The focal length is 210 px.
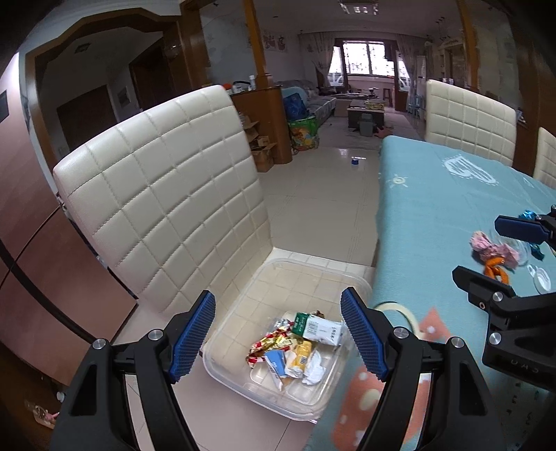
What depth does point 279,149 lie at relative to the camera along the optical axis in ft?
7.030

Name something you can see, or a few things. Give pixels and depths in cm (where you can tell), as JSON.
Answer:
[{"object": "daylit window", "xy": [365, 59]}, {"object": "blue-clothed table", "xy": [434, 208], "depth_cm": 25.3}]

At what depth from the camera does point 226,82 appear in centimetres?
199.2

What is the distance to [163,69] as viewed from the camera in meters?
2.003

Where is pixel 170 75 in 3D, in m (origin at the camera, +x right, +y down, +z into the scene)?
(-1.266, -1.891, 1.737)

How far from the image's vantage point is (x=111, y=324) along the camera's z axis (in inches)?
36.06

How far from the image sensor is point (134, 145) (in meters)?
0.259

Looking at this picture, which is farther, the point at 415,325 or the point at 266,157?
the point at 266,157

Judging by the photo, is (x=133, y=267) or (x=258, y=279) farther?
(x=258, y=279)

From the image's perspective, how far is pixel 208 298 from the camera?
105 millimetres

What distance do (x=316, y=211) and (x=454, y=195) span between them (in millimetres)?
1271

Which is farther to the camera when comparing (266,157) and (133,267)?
(266,157)

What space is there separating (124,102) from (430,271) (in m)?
4.104

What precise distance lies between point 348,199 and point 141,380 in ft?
5.546

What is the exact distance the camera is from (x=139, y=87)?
2076 mm

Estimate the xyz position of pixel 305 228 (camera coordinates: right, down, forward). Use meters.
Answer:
(0.187, -0.051, 1.426)

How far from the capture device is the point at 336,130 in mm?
2988

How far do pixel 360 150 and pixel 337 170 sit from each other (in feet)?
2.186
